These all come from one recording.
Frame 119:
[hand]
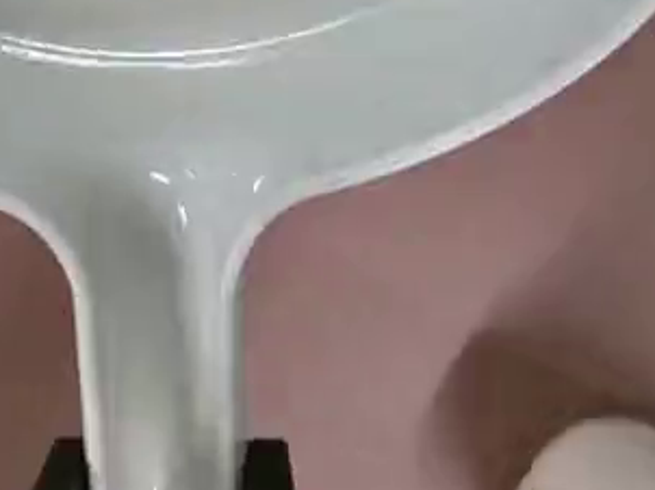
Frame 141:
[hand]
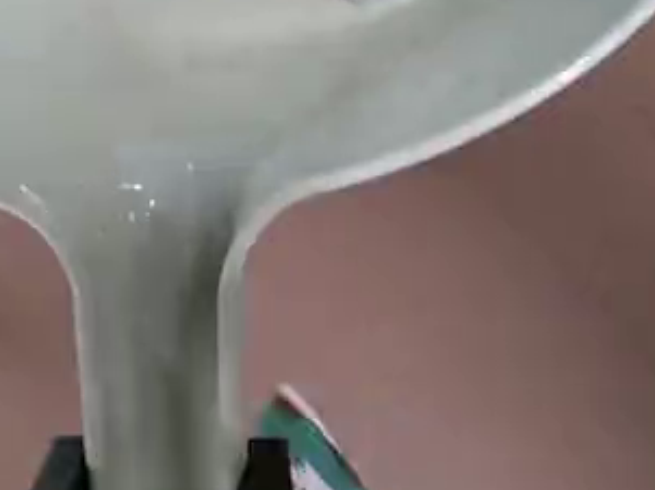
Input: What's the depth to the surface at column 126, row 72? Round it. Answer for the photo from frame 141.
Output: 17 cm
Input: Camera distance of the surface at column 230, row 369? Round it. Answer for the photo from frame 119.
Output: 15 cm
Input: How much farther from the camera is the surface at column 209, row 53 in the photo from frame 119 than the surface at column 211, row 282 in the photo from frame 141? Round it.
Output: 4 cm
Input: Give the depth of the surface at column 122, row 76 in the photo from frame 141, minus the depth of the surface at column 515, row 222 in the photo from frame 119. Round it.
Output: -32 cm
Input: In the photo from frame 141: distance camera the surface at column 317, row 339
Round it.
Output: 52 cm
